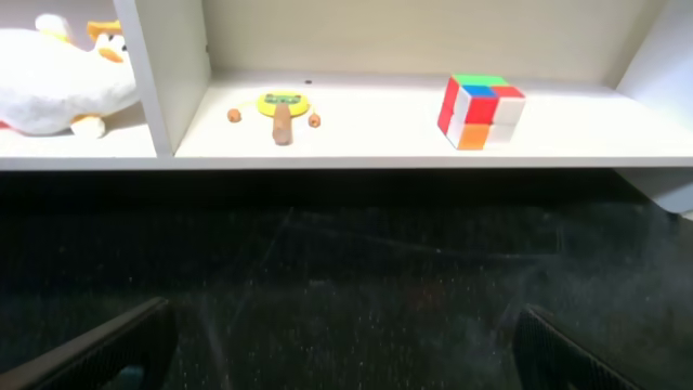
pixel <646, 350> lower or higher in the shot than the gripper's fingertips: lower
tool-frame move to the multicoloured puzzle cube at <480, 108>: right 11 centimetres / up 0 centimetres / forward 22 centimetres
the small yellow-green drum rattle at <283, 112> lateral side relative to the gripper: left
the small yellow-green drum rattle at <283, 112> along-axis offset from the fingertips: 25 centimetres
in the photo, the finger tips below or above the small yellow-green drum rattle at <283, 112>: below
